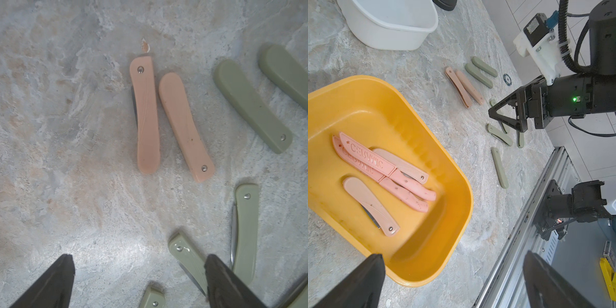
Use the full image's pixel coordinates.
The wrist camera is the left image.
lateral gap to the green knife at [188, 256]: 4.9 cm to the right.
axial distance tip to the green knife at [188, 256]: 5.4 cm.
